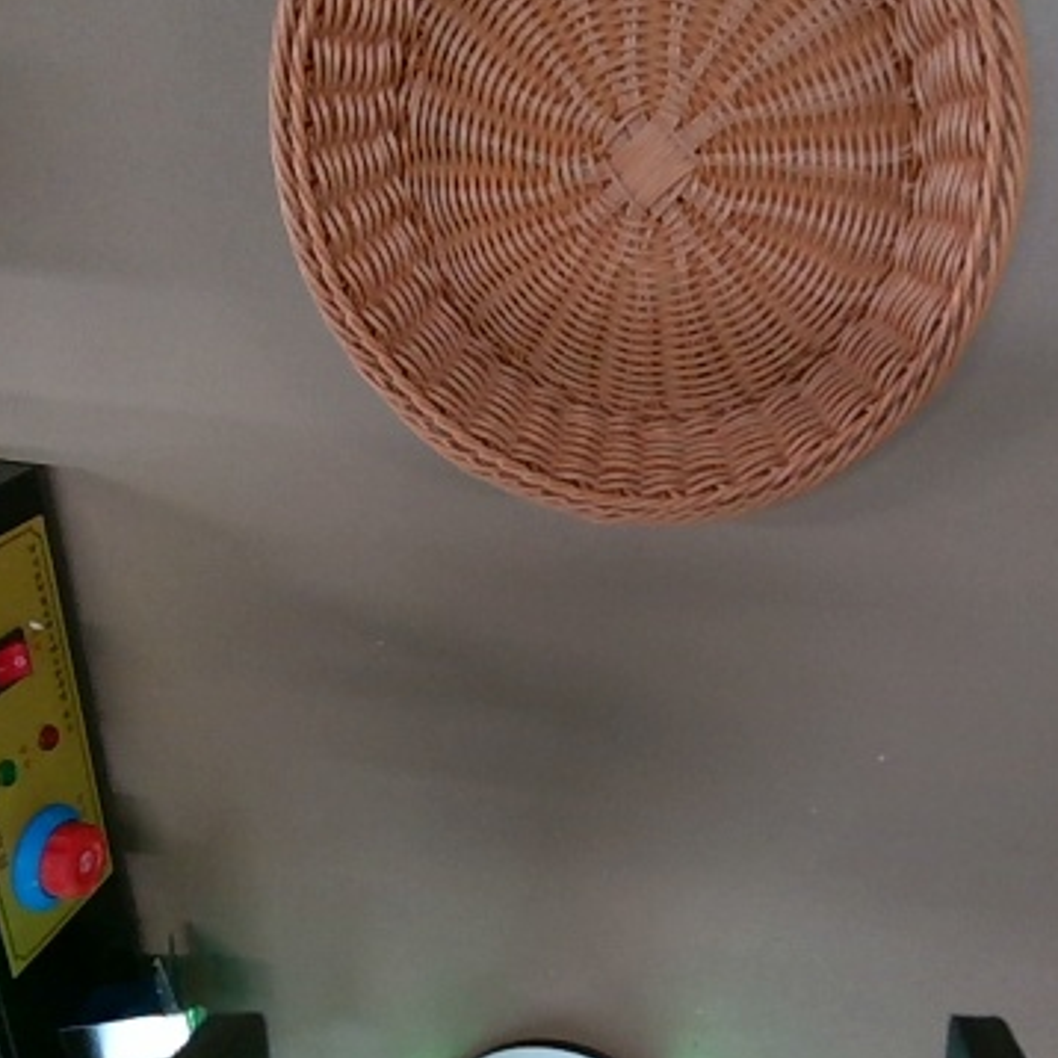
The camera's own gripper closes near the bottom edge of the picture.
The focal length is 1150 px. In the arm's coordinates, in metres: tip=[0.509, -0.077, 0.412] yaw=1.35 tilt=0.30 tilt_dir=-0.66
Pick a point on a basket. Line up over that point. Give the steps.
Basket: at (654, 208)
Spot straight below the gripper: (780, 419)
Offset right in the image ≈ -0.057 m
Offset up in the image ≈ 0.087 m
Image right, in the arm's axes = (cos(yaw), sin(yaw)) = (cos(1.35), sin(1.35)) = (0.219, 0.976)
Image up, in the arm's axes = (-sin(yaw), cos(yaw)) = (-0.976, 0.219)
Move = offset right × image right + offset up × image up = -0.057 × (0.219, 0.976) + 0.087 × (-0.976, 0.219) = (-0.097, -0.037) m
New position = tip + move = (0.509, -0.077) + (-0.097, -0.037) = (0.412, -0.114) m
Length of the move = √((-0.097)² + (-0.037)²) = 0.104 m
Lined up before the move (within 0.02 m)? 0.104 ≥ 0.02, so no
